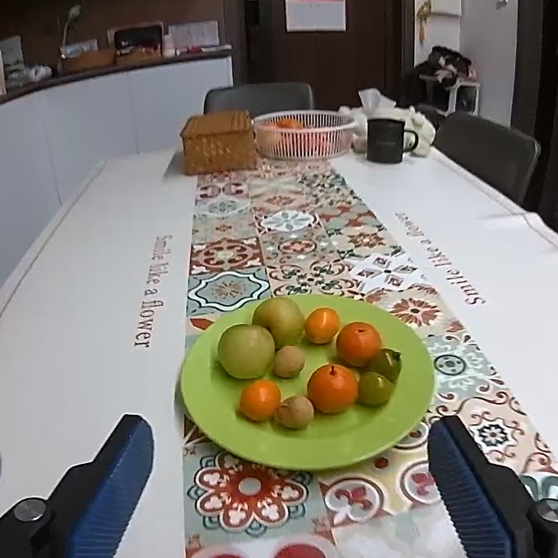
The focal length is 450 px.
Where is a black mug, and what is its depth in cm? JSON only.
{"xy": [386, 134], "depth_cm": 91.3}
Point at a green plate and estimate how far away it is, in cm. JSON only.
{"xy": [341, 438], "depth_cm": 32.0}
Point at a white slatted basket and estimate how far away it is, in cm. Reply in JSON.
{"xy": [325, 134], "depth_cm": 93.7}
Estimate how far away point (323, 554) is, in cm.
25.6
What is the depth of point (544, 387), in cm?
36.6
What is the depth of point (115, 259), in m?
0.610
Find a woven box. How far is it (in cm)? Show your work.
Location: (216, 141)
Edge pixels: (183, 145), (254, 138)
Size in pixels = sqrt((254 - 183)**2 + (145 - 138)**2) = 71 px
Physical size ~ 15.1 cm
Distance = focal length * physical size / size in pixels = 450 * 15.1 / 71 = 95.7 cm
